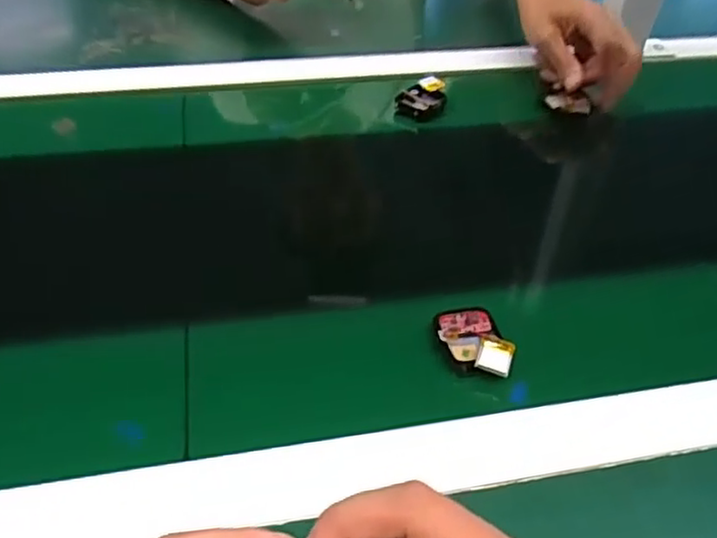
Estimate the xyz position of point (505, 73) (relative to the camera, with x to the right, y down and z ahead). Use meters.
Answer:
(0.143, -0.191, 0.652)

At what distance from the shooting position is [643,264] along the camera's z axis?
1073 mm

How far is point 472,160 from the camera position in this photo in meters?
1.090

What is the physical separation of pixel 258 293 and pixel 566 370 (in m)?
0.561

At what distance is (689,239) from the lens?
1.006 meters

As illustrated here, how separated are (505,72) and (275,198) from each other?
61.5 cm

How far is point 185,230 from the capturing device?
1.271 metres

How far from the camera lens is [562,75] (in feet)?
2.020

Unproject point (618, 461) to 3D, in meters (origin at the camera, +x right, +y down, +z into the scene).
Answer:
(0.136, 0.100, 0.352)

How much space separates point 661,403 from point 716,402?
34mm

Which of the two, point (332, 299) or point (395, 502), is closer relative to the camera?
point (395, 502)

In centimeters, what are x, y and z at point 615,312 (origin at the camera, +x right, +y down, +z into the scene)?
(32.7, 5.6, 85.3)

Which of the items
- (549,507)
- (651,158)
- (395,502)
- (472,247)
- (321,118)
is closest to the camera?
(395,502)

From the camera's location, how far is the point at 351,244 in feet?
3.731

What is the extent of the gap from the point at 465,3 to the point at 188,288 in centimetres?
71.0

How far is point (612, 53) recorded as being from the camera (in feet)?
1.951

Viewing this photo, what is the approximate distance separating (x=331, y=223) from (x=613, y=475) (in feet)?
2.697

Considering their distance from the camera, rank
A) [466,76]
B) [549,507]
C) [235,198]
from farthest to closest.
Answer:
[235,198] > [466,76] > [549,507]

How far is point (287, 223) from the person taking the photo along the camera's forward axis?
3.862 feet

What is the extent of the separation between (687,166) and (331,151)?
0.540 metres

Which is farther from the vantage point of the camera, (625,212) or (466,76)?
(625,212)

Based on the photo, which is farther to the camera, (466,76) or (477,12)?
(477,12)

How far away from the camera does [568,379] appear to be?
3.089 feet
